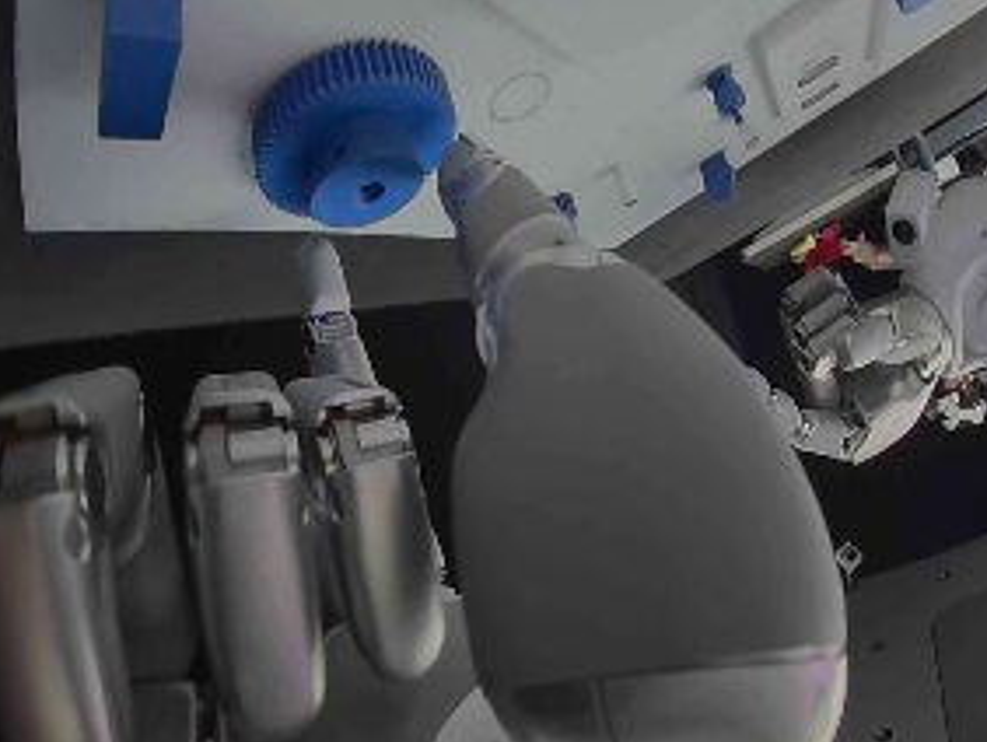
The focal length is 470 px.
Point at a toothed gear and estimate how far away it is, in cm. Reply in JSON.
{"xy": [355, 138], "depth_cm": 11.4}
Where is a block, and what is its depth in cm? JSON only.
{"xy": [141, 36], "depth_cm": 5.6}
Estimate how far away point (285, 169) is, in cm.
12.0
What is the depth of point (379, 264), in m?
0.250
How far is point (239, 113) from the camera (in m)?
0.112
